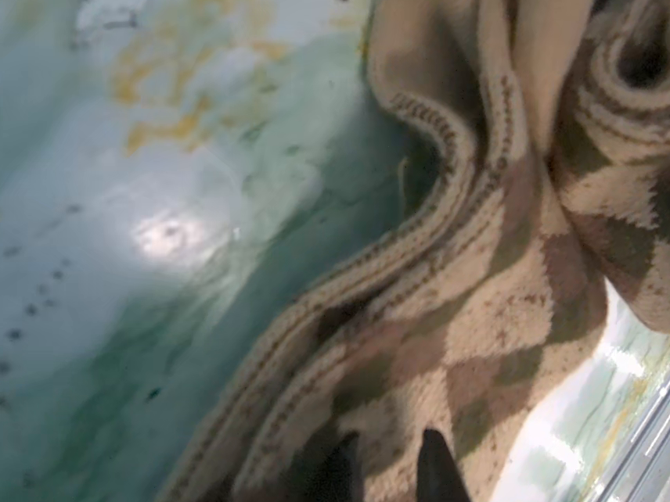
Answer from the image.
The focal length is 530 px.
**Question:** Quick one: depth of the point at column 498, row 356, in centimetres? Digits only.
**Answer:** 11.2

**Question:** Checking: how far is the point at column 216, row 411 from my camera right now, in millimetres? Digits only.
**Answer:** 82

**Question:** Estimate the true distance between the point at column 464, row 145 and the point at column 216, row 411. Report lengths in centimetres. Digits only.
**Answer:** 5.2

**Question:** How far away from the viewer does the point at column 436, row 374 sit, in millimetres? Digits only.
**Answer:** 103

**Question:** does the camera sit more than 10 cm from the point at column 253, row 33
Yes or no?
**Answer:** No

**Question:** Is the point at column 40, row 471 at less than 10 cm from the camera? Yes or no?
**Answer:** Yes

